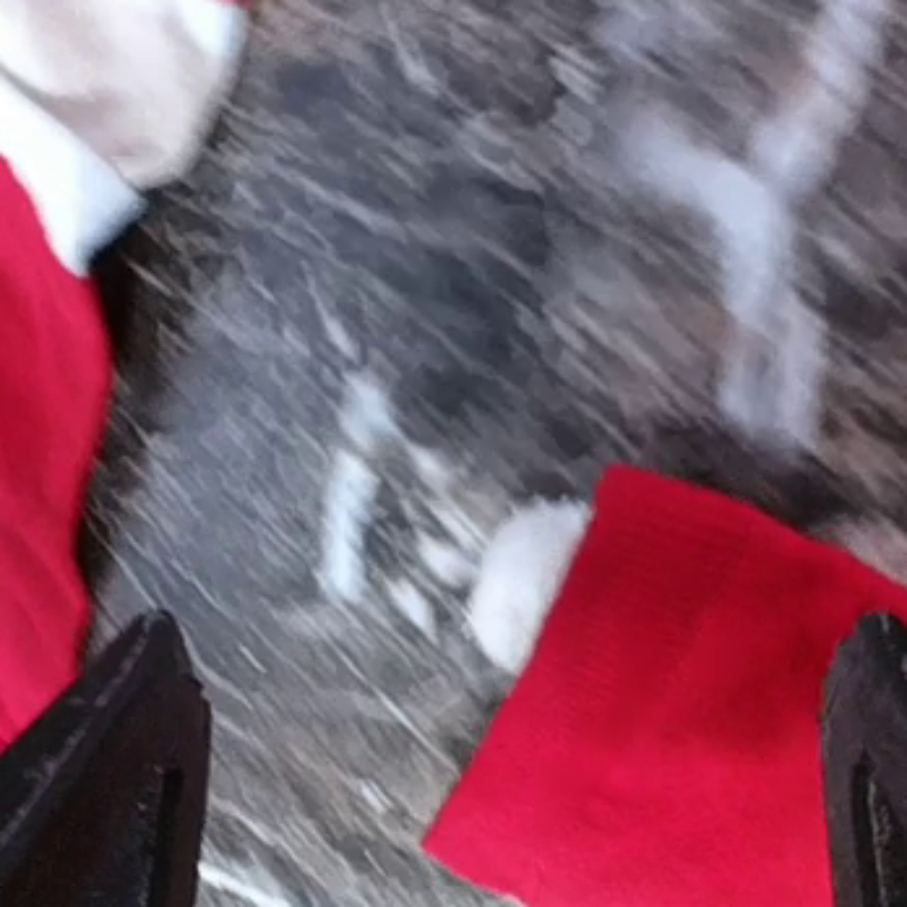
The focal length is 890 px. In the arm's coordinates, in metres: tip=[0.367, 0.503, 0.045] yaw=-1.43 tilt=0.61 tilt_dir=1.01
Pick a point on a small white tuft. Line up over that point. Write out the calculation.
Small white tuft: pixel (530, 551)
Spot straight below the gripper: (621, 562)
Error right in the image ≈ -0.014 m
Error up in the image ≈ -0.003 m
Image right, in the arm's axes = (cos(yaw), sin(yaw)) = (cos(-1.43), sin(-1.43)) = (0.140, -0.990)
Image up, in the arm's axes = (-sin(yaw), cos(yaw)) = (0.990, 0.140)
Move = error right × image right + error up × image up = -0.014 × (0.140, -0.990) + (-0.003) × (0.990, 0.140) = (-0.005, 0.013) m
Target = tip + move = (0.367, 0.503) + (-0.005, 0.013) = (0.362, 0.516) m
Length of the move = √((-0.005)² + 0.013²) = 0.014 m
Lined up before the move (within 0.02 m)? 0.014 < 0.02, so yes
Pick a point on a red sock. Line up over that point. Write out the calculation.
Red sock: pixel (642, 798)
Spot straight below the gripper: (621, 562)
Error right in the image ≈ 0.005 m
Error up in the image ≈ -0.036 m
Image right, in the arm's axes = (cos(yaw), sin(yaw)) = (cos(-1.43), sin(-1.43)) = (0.140, -0.990)
Image up, in the arm's axes = (-sin(yaw), cos(yaw)) = (0.990, 0.140)
Move = error right × image right + error up × image up = 0.005 × (0.140, -0.990) + (-0.036) × (0.990, 0.140) = (-0.035, -0.010) m
Target = tip + move = (0.367, 0.503) + (-0.035, -0.010) = (0.332, 0.493) m
Length of the move = √((-0.035)² + (-0.010)²) = 0.036 m
Lined up before the move (within 0.02 m)? 0.036 ≥ 0.02, so no
